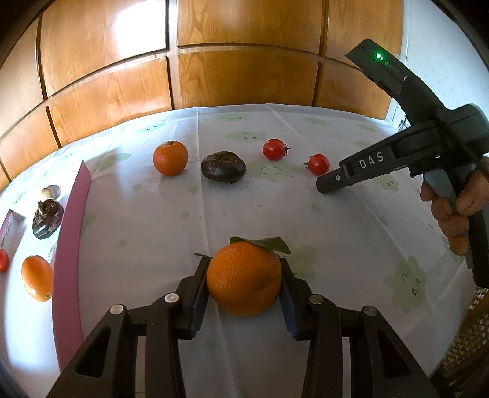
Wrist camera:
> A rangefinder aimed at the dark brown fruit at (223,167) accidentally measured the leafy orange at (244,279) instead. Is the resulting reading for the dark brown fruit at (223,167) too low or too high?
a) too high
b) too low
b) too low
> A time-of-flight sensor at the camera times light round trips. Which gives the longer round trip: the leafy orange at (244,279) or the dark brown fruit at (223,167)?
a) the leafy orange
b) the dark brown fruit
b) the dark brown fruit
